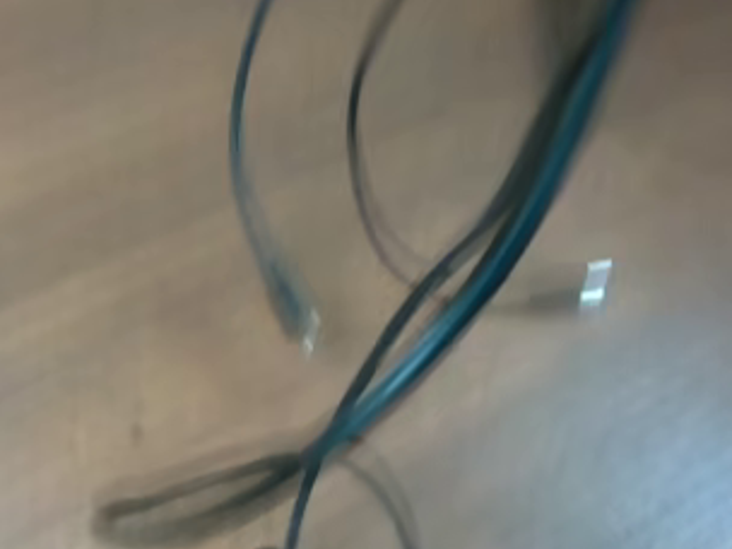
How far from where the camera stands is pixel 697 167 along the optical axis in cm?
45.2

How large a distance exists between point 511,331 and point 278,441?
12.4 cm

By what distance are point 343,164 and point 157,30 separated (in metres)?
0.140

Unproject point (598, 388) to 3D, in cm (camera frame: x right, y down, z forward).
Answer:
(10.6, 5.3, 36.7)

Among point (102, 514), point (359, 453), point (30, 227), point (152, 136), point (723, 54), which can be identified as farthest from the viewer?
point (723, 54)

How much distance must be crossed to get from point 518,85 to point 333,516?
276 mm

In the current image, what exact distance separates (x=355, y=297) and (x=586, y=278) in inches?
4.64

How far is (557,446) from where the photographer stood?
34.8cm

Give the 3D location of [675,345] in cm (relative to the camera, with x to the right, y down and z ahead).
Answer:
(14.7, 3.5, 38.7)

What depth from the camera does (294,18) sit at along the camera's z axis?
1.540 ft

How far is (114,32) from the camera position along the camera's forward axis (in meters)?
0.442

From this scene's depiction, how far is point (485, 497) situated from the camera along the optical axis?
0.330 metres

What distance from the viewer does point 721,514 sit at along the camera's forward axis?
344 mm

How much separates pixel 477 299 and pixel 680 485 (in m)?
0.121

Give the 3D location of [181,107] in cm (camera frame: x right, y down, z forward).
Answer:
(-10.0, -9.0, 42.0)

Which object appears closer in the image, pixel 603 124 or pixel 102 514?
pixel 102 514

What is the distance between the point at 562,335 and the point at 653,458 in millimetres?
68

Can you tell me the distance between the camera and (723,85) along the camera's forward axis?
0.492 meters

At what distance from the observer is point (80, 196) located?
1.247 ft

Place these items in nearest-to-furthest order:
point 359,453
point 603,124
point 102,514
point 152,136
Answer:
point 102,514 < point 359,453 < point 152,136 < point 603,124

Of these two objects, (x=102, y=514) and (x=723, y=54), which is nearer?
(x=102, y=514)

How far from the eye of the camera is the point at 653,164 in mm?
448
